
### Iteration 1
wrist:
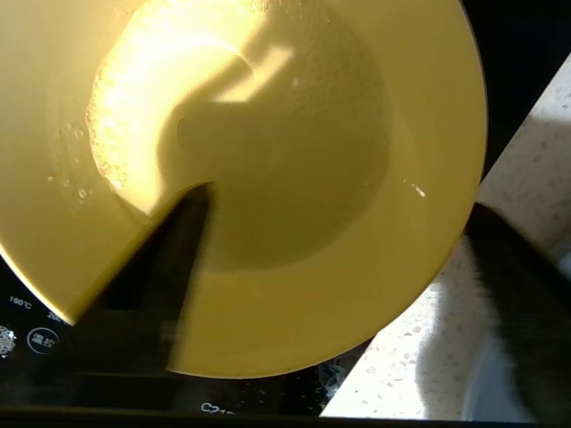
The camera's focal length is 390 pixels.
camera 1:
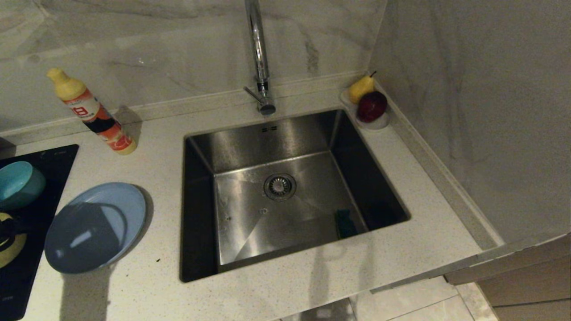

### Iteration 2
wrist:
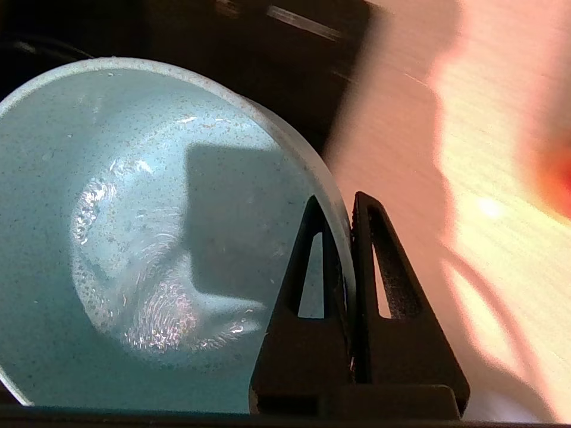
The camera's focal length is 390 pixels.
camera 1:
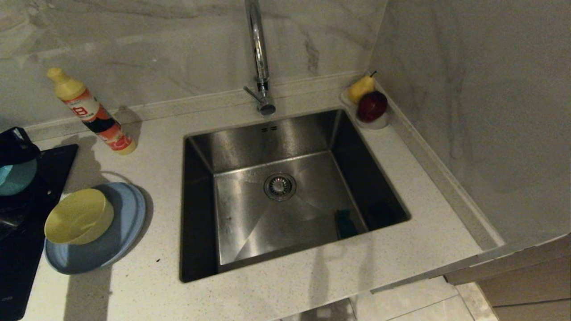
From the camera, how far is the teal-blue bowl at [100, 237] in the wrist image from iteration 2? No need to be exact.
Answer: 0.18m.
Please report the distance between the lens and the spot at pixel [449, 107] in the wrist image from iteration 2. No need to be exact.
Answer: 0.21m.
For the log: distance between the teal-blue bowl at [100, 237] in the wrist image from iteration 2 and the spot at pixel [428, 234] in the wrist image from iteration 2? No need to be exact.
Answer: 0.17m.
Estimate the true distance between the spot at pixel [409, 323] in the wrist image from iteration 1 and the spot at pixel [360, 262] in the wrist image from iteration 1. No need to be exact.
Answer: 0.05m.
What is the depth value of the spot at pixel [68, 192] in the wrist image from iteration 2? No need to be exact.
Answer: 0.17m.
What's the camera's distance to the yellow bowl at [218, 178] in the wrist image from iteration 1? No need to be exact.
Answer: 0.14m.
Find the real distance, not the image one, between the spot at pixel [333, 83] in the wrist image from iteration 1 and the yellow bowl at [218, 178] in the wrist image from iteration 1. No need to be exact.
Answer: 0.05m.
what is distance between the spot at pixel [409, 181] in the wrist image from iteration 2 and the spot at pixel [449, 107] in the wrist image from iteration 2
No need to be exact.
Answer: 0.05m.
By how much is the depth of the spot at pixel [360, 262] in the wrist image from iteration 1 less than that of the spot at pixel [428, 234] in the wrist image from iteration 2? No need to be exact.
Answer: 0.08m.
